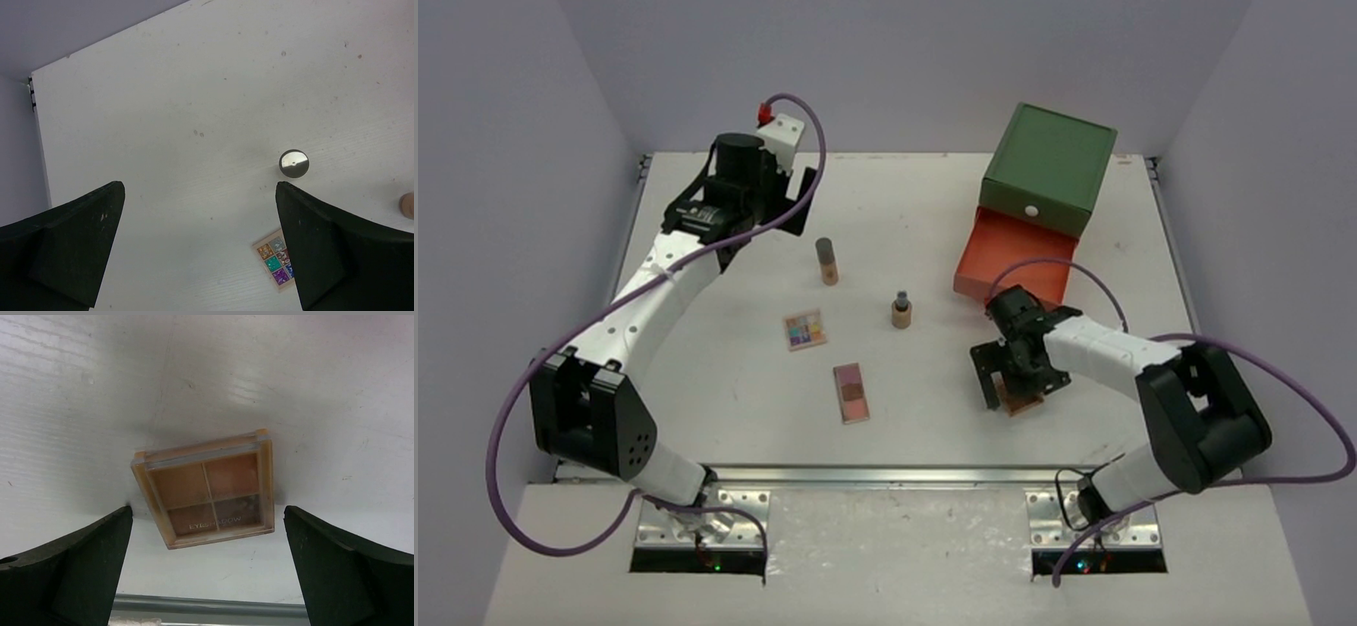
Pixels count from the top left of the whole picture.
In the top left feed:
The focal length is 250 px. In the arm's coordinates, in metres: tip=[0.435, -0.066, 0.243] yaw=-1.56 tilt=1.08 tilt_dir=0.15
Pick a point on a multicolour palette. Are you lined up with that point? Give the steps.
Multicolour palette: at (274, 258)
Going straight down, the gripper lands at: (243, 196)
Offset right in the picture ≈ 0.042 m
Offset up in the picture ≈ -0.087 m
Picture right, in the arm's axes = (cos(yaw), sin(yaw)) = (cos(-1.56), sin(-1.56)) = (0.011, -1.000)
Picture up, in the arm's axes = (-sin(yaw), cos(yaw)) = (1.000, 0.011)
Move = offset right × picture right + offset up × picture up = 0.042 × (0.011, -1.000) + (-0.087) × (1.000, 0.011) = (-0.087, -0.043) m
Target = tip + move = (0.435, -0.066) + (-0.087, -0.043) = (0.348, -0.109) m
Distance to move = √((-0.087)² + (-0.043)²) = 0.097 m
Lined up (within 0.02 m)? 0.097 ≥ 0.02, so no
